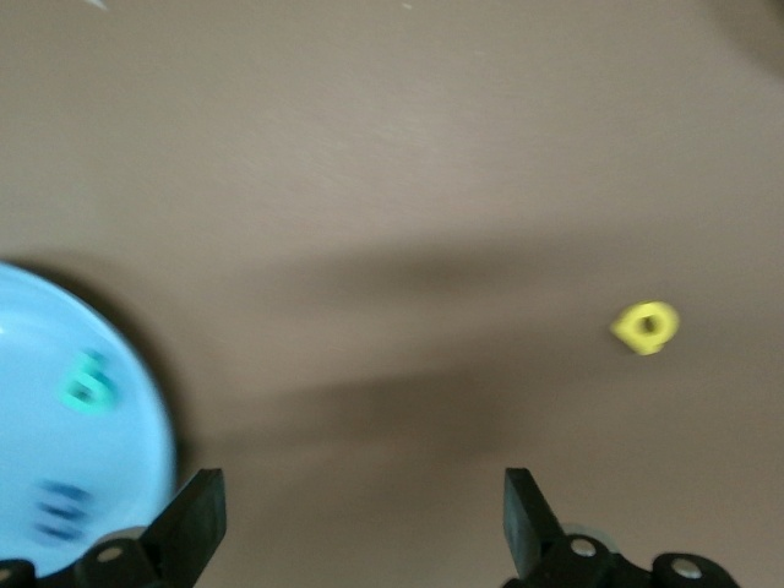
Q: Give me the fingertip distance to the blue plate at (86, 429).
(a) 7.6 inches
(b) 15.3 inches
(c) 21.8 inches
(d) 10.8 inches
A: (a) 7.6 inches
